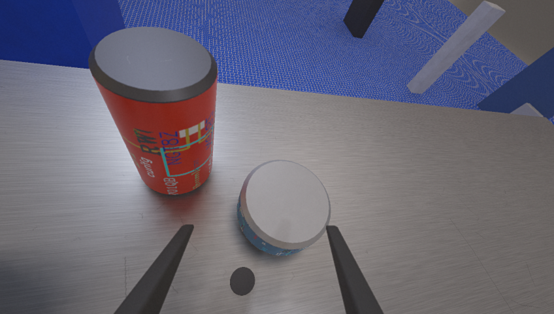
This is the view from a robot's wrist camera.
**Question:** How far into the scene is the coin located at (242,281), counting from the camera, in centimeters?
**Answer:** approx. 17.9 cm

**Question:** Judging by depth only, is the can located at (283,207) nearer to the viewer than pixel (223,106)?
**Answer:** yes

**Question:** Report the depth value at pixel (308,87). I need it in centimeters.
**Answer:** approx. 143.1 cm

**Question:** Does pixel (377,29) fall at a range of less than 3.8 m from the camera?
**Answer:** yes

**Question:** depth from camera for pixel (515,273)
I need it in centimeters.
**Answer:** approx. 26.0 cm

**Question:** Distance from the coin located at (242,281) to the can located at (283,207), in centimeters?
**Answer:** approx. 6.8 cm

